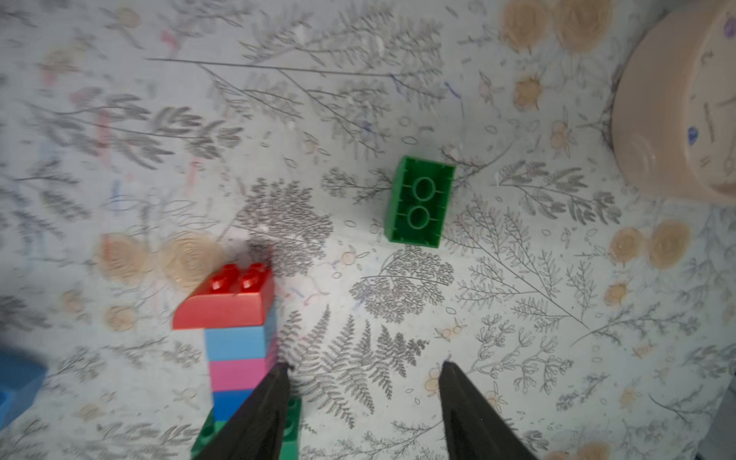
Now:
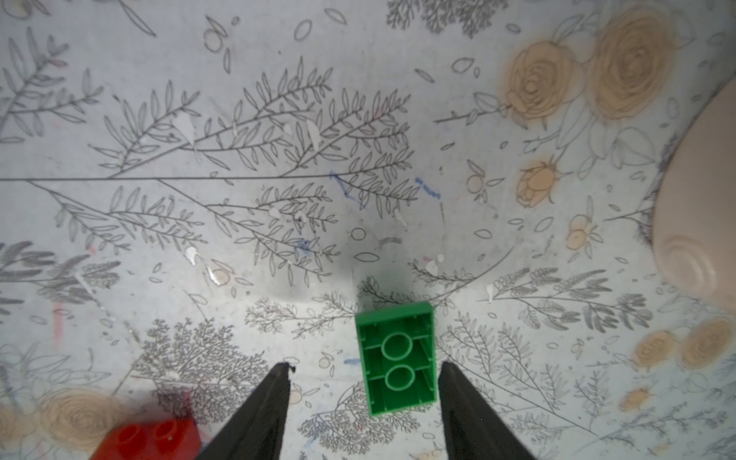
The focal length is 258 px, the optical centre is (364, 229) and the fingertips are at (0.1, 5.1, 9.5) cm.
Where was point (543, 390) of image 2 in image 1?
[541, 275]
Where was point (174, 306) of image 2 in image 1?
[273, 167]
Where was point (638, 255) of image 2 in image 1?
[604, 158]
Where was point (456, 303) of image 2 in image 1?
[472, 185]
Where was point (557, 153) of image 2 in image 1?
[539, 72]
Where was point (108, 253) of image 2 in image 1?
[237, 121]
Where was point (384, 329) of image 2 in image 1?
[417, 172]
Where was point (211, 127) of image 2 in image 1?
[316, 36]
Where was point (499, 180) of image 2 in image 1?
[501, 89]
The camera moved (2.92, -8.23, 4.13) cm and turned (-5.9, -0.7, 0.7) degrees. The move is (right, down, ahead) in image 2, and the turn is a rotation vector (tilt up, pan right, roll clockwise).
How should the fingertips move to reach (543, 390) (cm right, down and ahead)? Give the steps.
Match in image 1: (541, 275)
Lens distortion: small
With the camera's turn undone = (541, 275) rotated by (5.9, 0.7, -0.7) degrees = (544, 246)
Parallax in y = 246 − 390 = -144 px
Pixels from centre = 246 − 229 = 17 px
Depth = (focal length × move down − pixels from centre × move ahead) / parallax = (258 × (-8.23) − 17 × 4.13) / (-144) = (-2123.34 − 70.21) / (-144) = -2193.55 / (-144) = 15.2 cm
Right of the camera ≈ 10.6 cm
Down from the camera ≈ 8.8 cm
From the fingertips = (right, down, depth) − fingertips = (10.6, 8.8, 15.2) − (0.1, 5.1, 9.5) = (10.5, 3.7, 5.7) cm
Would the fingertips close on that exact spot? no
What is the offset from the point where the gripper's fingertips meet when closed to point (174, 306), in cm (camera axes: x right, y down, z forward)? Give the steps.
Match in image 1: (273, 167)
Lens distortion: small
With the camera's turn undone = (273, 167) rotated by (5.9, 0.7, -0.7) degrees = (273, 140)
Parallax in y = 140 − 306 = -166 px
Pixels from centre = 140 − 229 = -89 px
Depth = (focal length × move down − pixels from centre × move ahead) / parallax = (258 × (-8.23) − (-89) × 4.13) / (-166) = (-2123.34 − (-367.57)) / (-166) = -1755.77 / (-166) = 10.6 cm
Right of the camera ≈ -7.8 cm
Down from the camera ≈ 2.9 cm
From the fingertips = (right, down, depth) − fingertips = (-7.8, 2.9, 10.6) − (0.1, 5.1, 9.5) = (-7.9, -2.2, 1.1) cm
Would the fingertips close on that exact spot? no
